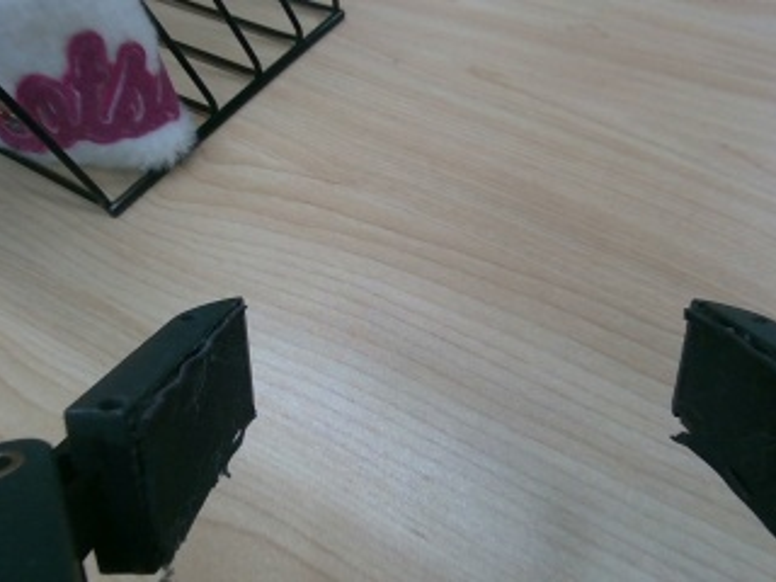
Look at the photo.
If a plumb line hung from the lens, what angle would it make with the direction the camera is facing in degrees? Around 33 deg.
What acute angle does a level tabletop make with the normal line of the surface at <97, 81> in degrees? Around 8 deg.
